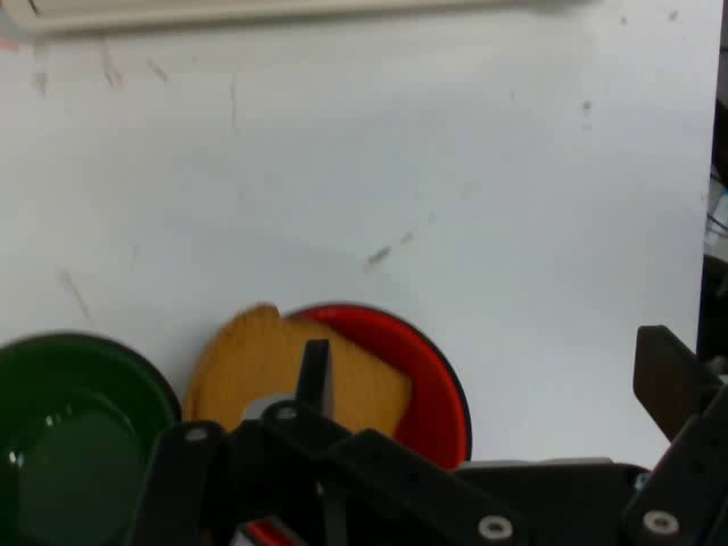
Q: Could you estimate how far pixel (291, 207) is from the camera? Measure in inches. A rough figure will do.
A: 21in
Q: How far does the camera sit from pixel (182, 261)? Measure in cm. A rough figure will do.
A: 51cm
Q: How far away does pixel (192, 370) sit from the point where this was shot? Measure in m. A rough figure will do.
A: 0.48m
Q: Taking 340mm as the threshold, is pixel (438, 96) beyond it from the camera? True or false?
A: true
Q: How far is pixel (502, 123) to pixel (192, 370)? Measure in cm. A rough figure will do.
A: 31cm
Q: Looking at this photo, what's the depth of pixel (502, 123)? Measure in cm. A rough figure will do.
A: 56cm
